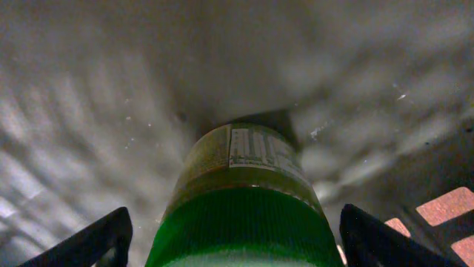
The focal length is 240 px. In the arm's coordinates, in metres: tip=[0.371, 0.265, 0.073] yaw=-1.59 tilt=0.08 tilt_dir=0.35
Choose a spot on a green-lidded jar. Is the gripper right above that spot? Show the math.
Green-lidded jar: pixel (244, 219)
Where the gripper would land: (238, 158)
Error right in the image ≈ 0.004 m
Error up in the image ≈ 0.018 m (measured parallel to the ground, though from here the point appears below the landing spot)
Image right, in the arm's axes = (cos(yaw), sin(yaw)) = (cos(-1.59), sin(-1.59)) = (-0.019, -1.000)
Image up, in the arm's axes = (-sin(yaw), cos(yaw)) = (1.000, -0.019)
Move = error right × image right + error up × image up = 0.004 × (-0.019, -1.000) + 0.018 × (1.000, -0.019) = (0.018, -0.004) m
New position = tip + move = (0.371, 0.265) + (0.018, -0.004) = (0.389, 0.261) m
Length of the move = √(0.018² + (-0.004)²) = 0.018 m
Lined up (within 0.02 m)? 0.018 < 0.02, so yes
